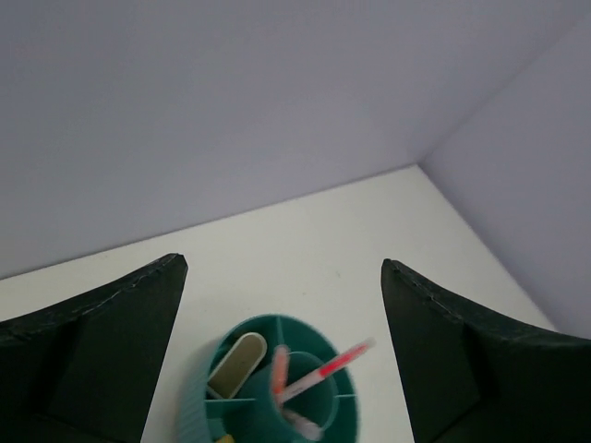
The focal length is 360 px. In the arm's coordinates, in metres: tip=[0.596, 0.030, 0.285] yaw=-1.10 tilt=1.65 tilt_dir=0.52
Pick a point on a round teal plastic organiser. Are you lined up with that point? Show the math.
Round teal plastic organiser: at (199, 406)
Spot straight below the gripper: (144, 427)
Error right in the picture ≈ 0.022 m
Error up in the picture ≈ -0.003 m
Picture right, in the arm's axes = (cos(yaw), sin(yaw)) = (cos(-1.10), sin(-1.10)) = (0.454, -0.891)
Picture up, in the arm's axes = (-sin(yaw), cos(yaw)) = (0.891, 0.454)
Move = error right × picture right + error up × picture up = 0.022 × (0.454, -0.891) + (-0.003) × (0.891, 0.454) = (0.007, -0.021) m
Target = tip + move = (0.596, 0.030) + (0.007, -0.021) = (0.603, 0.009) m
Distance to move = √(0.007² + (-0.021)²) = 0.022 m
Lined up (within 0.02 m)? 0.022 ≥ 0.02, so no
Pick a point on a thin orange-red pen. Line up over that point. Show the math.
Thin orange-red pen: at (323, 371)
Spot straight below the gripper: (144, 427)
Error right in the picture ≈ 0.111 m
Error up in the picture ≈ 0.030 m
Picture right, in the arm's axes = (cos(yaw), sin(yaw)) = (cos(-1.10), sin(-1.10)) = (0.454, -0.891)
Picture up, in the arm's axes = (-sin(yaw), cos(yaw)) = (0.891, 0.454)
Move = error right × picture right + error up × picture up = 0.111 × (0.454, -0.891) + 0.030 × (0.891, 0.454) = (0.077, -0.085) m
Target = tip + move = (0.596, 0.030) + (0.077, -0.085) = (0.673, -0.055) m
Distance to move = √(0.077² + (-0.085)²) = 0.115 m
Lined up to begin with (within 0.02 m)? 0.115 ≥ 0.02, so no
